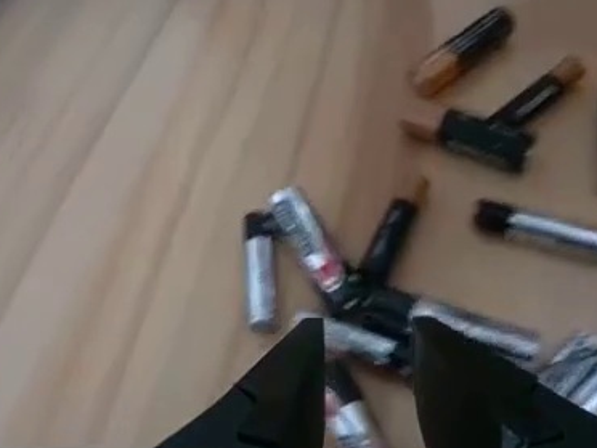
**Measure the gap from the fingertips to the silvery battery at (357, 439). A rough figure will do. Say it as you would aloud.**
four centimetres

